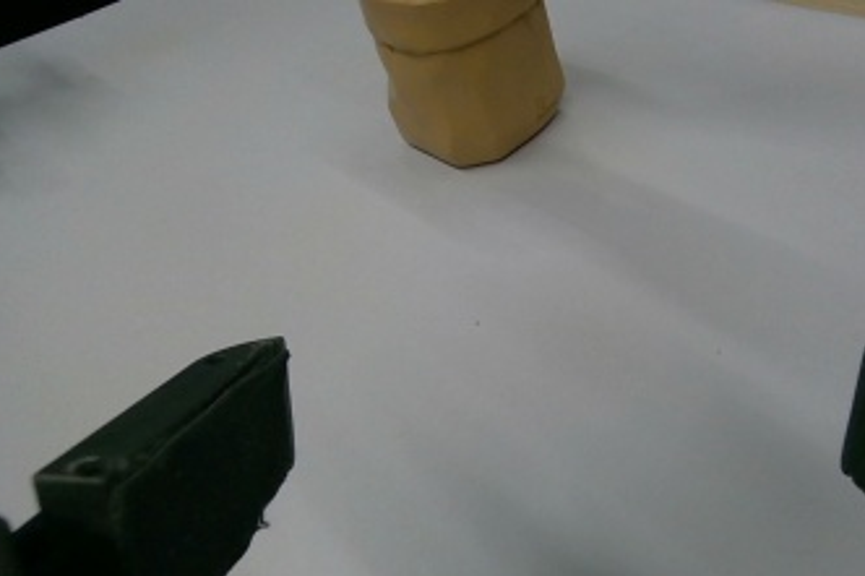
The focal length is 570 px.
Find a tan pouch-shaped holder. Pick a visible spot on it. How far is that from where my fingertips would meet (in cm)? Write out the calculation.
Where the fingertips would meet: at (554, 345), depth ~ 11.2 cm
Tan pouch-shaped holder: at (467, 50), depth ~ 22.5 cm
Forward = object depth - fingertip depth = 22.5 - 11.2 = 11.3 cm
Right of the fingertips ~ -2.6 cm
Down from the fingertips ~ -11.1 cm
Straight-line distance = sqrt(forward**2 + right**2 + down**2) = sqrt(11.3**2 + (-2.6)**2 + (-11.1)**2) = 16.1 cm
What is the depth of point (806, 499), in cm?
15.1
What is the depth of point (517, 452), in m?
0.173
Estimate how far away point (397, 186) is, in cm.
26.8
